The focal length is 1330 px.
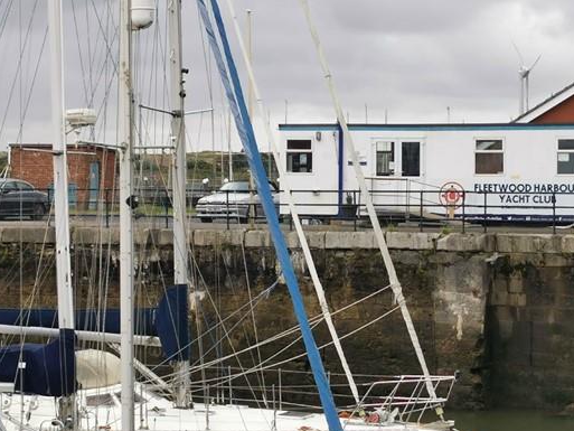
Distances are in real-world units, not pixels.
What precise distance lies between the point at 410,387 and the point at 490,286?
9.04 ft

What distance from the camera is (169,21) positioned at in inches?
823

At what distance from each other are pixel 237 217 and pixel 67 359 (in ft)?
52.1

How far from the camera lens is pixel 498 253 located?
2782 cm

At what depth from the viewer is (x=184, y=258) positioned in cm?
1913

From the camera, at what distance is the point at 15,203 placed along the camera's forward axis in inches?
1606

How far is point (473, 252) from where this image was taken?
2778cm

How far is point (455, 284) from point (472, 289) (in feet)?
1.23

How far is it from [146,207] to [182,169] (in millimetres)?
23978

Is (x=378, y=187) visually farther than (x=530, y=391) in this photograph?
Yes

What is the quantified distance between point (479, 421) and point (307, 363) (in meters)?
3.83

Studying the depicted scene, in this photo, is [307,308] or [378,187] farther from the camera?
[378,187]

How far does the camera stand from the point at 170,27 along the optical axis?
20816mm

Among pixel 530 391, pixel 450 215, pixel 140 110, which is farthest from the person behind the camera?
pixel 450 215

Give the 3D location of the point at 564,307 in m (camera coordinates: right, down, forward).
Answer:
(5.75, 1.90, 27.38)

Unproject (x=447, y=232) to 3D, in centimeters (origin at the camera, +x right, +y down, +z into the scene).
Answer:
(346, 36, 2870)

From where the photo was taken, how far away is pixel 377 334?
92.0ft

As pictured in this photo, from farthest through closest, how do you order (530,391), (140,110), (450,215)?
(450,215) → (530,391) → (140,110)

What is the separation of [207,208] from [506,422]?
46.0 feet

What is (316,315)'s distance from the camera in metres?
28.8

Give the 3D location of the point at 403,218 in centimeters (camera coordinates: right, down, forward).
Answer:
(291, 8, 3331)

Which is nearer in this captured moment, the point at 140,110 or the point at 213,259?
the point at 140,110

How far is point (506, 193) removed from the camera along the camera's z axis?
33417 mm
